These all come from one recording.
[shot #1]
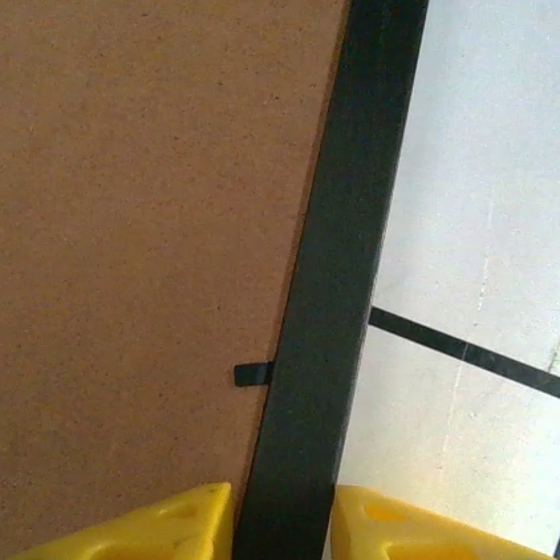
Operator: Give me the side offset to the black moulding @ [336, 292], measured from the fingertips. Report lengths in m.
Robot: 0.011 to the right
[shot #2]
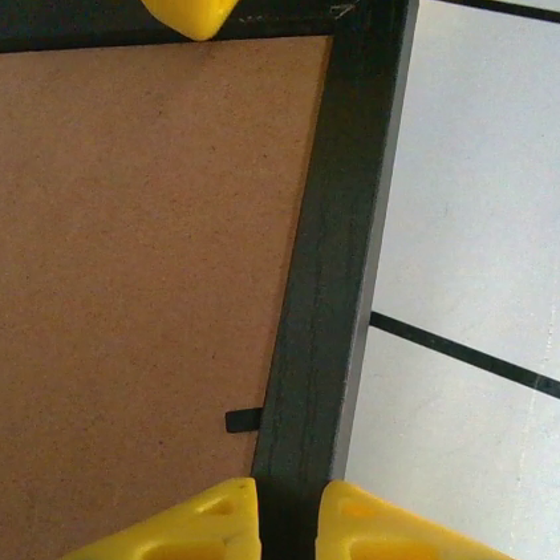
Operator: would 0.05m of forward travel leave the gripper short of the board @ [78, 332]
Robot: No.
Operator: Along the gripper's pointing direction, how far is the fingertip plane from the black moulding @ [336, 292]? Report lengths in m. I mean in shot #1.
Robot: 0.024
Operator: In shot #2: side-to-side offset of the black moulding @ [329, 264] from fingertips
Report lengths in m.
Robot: 0.009 to the right
